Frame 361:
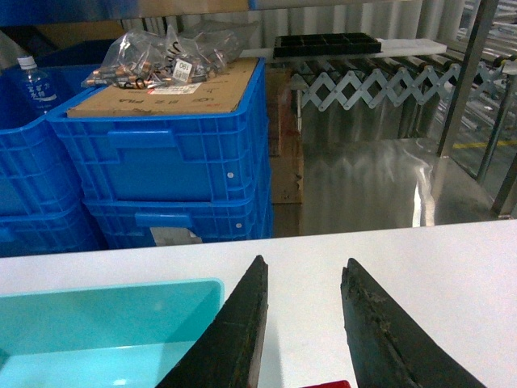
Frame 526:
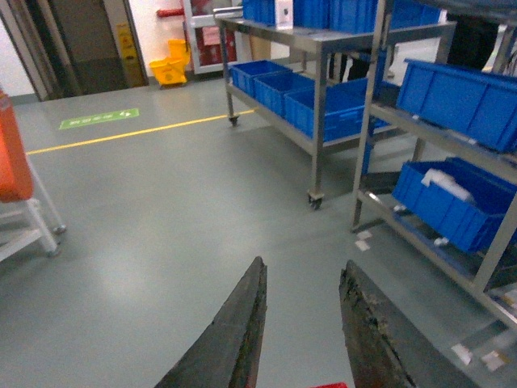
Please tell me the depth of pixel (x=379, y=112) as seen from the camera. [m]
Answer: 1.25 m
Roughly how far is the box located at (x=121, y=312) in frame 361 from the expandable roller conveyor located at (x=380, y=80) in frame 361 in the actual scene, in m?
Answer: 1.35 m
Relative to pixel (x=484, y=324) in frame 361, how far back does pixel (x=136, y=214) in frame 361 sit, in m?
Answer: 0.18 m
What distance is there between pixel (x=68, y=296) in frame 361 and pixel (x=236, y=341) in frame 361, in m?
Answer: 0.35 m
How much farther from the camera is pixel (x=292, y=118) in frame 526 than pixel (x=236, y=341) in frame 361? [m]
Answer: 1.83 m
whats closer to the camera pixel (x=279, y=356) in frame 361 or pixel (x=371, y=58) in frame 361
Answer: pixel (x=279, y=356) in frame 361
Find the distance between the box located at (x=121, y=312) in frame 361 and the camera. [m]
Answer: 0.36 m
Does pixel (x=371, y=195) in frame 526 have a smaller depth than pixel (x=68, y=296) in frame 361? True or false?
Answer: false
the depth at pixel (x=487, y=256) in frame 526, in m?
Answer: 0.97 m
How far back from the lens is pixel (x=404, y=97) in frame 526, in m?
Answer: 1.20 m
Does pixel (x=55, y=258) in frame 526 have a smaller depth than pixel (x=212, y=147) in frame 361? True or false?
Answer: false
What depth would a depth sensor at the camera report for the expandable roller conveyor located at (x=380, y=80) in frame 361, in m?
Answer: 1.35 m
